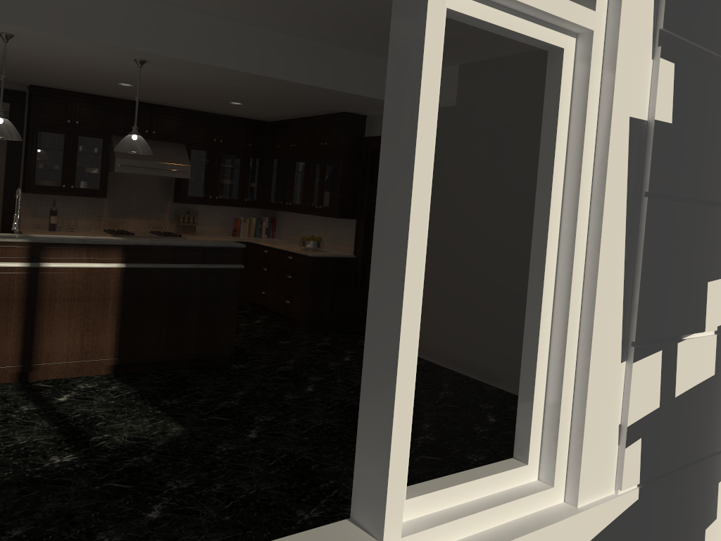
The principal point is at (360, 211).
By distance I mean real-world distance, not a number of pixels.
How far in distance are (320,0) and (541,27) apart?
2841 millimetres

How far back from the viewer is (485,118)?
19.2 feet

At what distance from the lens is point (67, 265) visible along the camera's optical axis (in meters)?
4.71

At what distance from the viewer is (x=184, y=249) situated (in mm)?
5243

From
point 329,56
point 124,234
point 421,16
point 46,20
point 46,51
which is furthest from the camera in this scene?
point 124,234

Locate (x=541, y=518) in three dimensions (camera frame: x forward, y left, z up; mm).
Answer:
(2004, -582, -989)

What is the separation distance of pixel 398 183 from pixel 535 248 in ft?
2.28

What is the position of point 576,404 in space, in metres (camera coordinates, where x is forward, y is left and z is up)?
(2.12, -0.74, -0.66)

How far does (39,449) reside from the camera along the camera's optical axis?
354cm

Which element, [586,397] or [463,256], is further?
[463,256]

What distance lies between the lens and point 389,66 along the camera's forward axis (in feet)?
5.76

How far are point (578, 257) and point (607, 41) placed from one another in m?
0.74

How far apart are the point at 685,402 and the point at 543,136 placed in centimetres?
126

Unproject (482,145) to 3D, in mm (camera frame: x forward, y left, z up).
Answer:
(5875, -1155, 626)

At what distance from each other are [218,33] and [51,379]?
3.06m

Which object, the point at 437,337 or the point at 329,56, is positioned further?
the point at 437,337

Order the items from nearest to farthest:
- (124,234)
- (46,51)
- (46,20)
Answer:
(46,20) → (46,51) → (124,234)

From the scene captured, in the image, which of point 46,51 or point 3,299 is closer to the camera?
point 3,299

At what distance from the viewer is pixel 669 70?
224 centimetres

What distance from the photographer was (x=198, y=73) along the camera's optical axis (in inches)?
221

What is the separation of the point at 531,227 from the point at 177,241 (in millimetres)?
3014

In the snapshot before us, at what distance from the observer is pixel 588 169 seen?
210cm

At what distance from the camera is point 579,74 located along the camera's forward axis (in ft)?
6.92
